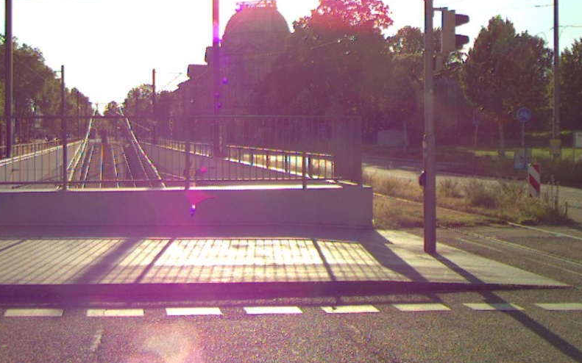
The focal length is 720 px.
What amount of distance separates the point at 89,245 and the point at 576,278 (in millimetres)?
5362

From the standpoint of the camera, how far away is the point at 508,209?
1452 centimetres

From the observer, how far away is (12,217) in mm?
10991

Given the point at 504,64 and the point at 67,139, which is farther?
the point at 504,64

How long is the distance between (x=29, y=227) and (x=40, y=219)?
111 cm

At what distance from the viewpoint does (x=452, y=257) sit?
9054 mm

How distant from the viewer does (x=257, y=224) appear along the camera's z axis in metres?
11.1

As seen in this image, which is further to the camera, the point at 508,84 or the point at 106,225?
the point at 508,84

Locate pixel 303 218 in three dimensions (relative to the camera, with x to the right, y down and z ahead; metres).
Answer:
(0.17, 0.57, 12.15)

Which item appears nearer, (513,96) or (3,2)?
(3,2)

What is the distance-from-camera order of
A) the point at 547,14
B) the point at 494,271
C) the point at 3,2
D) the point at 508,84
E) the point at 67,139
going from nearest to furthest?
1. the point at 494,271
2. the point at 67,139
3. the point at 3,2
4. the point at 508,84
5. the point at 547,14

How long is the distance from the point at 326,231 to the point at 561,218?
539 centimetres

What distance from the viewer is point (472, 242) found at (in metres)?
10.6

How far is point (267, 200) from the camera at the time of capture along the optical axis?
1209 centimetres

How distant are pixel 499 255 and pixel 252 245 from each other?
3.19 meters

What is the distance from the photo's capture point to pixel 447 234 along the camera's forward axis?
11.5 meters

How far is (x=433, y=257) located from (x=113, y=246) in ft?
12.5

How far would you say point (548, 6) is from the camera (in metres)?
45.1

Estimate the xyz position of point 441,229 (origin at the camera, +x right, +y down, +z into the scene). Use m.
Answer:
(2.37, 0.72, 12.01)

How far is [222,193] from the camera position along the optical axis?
38.9 ft

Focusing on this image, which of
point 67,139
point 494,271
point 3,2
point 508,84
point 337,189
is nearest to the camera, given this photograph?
point 494,271

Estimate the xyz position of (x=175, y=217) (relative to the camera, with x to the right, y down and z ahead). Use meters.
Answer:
(-1.88, 0.55, 11.64)

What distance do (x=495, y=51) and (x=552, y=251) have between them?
31.5 m
